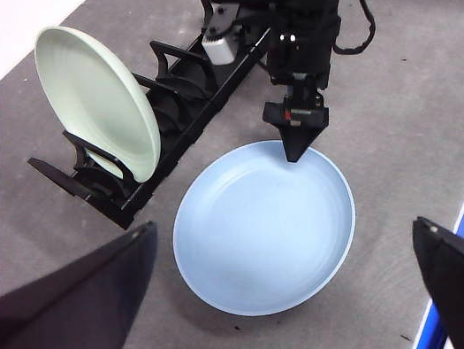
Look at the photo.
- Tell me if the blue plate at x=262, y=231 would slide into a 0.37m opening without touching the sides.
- Yep.
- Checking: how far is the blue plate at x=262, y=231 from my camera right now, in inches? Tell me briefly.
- The blue plate at x=262, y=231 appears at a camera distance of 17.6in.
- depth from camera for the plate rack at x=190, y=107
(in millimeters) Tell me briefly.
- From the viewpoint of this photo, the plate rack at x=190, y=107 is 554mm away.
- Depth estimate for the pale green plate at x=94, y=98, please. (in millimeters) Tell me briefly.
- From the viewpoint of this photo, the pale green plate at x=94, y=98 is 490mm away.
